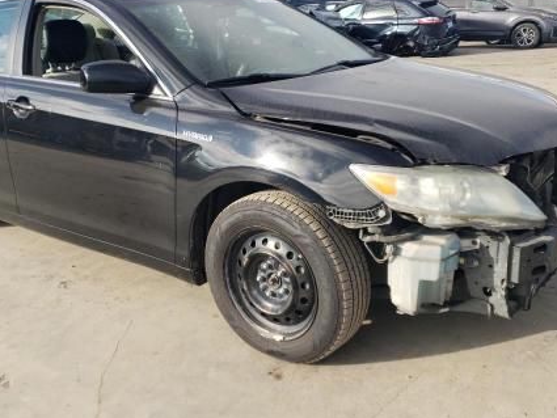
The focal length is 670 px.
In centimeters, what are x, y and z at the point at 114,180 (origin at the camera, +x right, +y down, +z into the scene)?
(-83, -15, 335)

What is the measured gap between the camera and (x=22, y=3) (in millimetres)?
3796

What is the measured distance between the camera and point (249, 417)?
2.72m

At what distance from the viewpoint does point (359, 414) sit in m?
2.73

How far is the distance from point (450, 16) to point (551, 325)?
1480 centimetres

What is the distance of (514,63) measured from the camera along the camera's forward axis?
1490 cm

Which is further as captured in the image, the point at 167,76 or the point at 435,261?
the point at 167,76

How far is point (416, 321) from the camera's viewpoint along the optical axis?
3429 mm

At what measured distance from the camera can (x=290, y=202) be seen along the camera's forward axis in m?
2.81

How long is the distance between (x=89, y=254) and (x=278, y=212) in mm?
1964

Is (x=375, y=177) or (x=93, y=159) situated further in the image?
(x=93, y=159)

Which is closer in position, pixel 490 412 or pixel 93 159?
pixel 490 412

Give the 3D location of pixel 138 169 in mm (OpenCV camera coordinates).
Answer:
(-684, -192, 3232)

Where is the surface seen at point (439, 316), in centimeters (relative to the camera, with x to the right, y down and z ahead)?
(81, 54, 348)

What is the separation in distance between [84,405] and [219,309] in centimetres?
77

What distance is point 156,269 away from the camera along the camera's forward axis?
3418 millimetres

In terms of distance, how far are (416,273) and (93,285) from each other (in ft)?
6.69

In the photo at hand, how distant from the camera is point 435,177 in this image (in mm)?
2633

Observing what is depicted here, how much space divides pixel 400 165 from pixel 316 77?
96 centimetres

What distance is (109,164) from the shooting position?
333cm

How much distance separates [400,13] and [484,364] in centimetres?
1441
